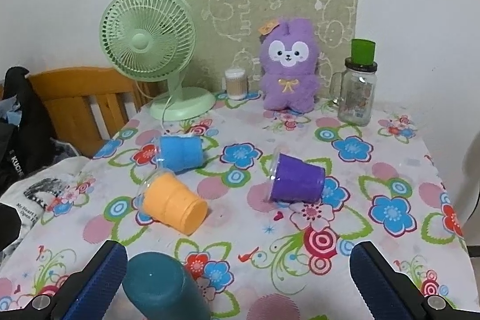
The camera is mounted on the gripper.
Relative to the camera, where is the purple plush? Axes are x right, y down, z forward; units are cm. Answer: [11.8, -25.9, 57.1]
